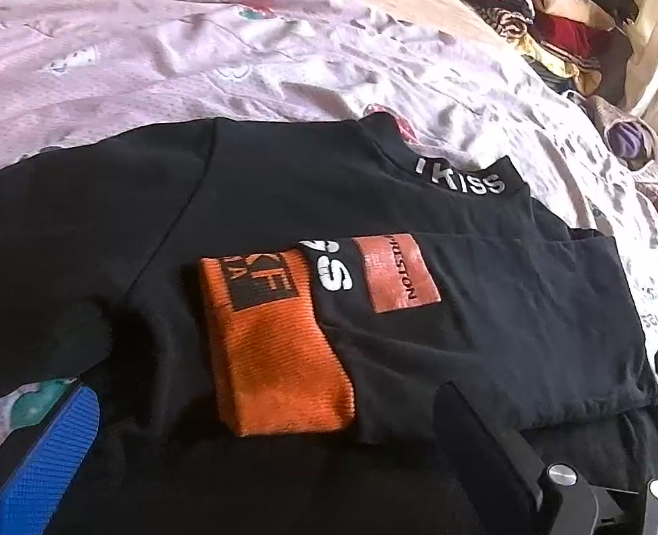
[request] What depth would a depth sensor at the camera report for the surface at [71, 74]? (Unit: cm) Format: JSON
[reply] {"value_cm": 25.4}
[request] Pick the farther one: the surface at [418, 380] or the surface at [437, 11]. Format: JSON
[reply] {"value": "surface at [437, 11]"}
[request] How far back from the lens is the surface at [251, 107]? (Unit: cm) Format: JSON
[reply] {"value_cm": 29.4}
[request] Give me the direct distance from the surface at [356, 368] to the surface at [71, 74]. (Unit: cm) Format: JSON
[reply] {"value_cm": 29.9}
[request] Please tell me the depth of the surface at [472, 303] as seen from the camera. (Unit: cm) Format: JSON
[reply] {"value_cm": 23.5}
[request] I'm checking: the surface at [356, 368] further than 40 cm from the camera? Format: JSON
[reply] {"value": false}
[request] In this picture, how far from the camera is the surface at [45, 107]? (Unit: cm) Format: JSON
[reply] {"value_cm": 22.3}
